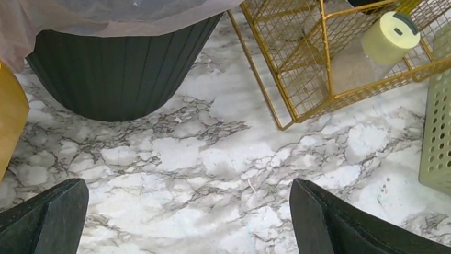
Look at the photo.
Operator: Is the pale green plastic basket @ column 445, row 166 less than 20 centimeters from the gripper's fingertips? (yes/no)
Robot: no
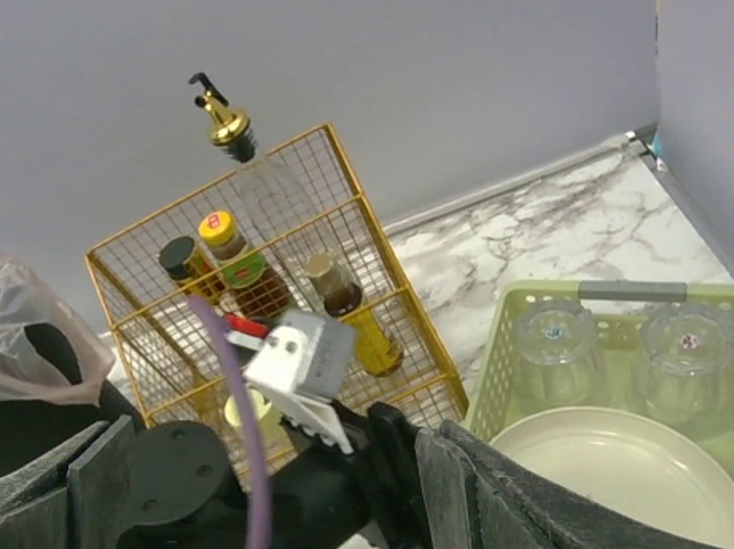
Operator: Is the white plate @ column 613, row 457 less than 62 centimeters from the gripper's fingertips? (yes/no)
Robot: yes
